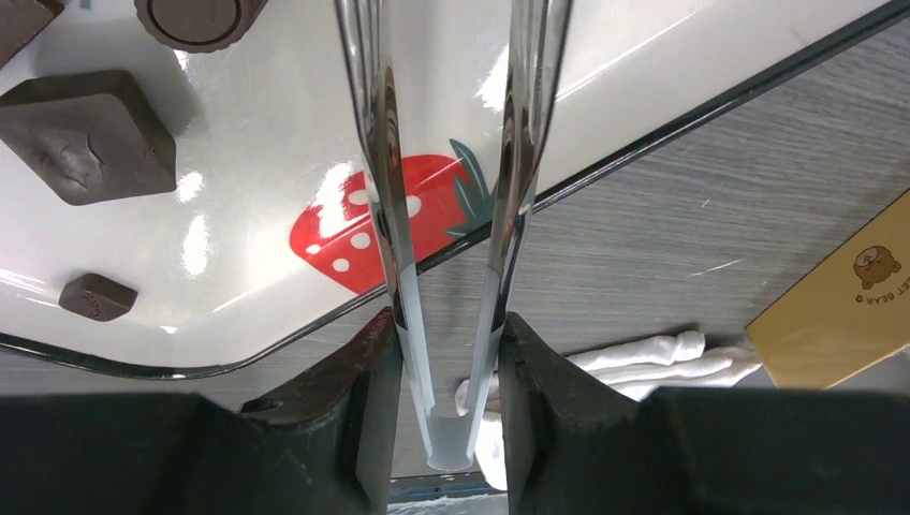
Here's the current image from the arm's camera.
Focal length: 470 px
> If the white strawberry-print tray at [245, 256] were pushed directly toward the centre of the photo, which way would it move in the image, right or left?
right
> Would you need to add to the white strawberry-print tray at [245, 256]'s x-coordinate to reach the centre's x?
yes
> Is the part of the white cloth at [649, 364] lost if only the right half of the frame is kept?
no
